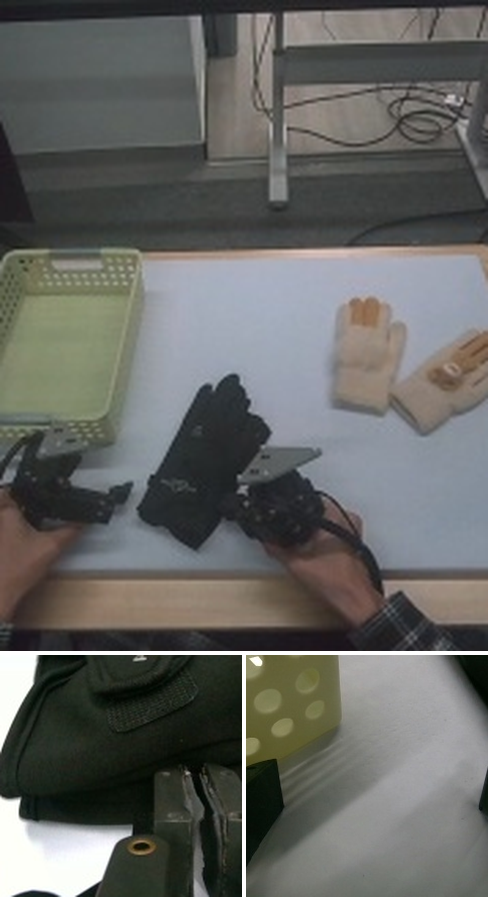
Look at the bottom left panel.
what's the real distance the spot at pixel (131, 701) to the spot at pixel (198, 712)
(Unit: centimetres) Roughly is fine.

2 centimetres

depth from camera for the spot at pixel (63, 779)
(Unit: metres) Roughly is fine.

0.11 metres

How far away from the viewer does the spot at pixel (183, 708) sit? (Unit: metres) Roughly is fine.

0.10 metres

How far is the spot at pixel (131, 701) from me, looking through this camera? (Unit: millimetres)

106 millimetres

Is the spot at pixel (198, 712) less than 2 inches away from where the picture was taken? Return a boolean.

false

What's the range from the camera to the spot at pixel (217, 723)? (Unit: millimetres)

101 millimetres

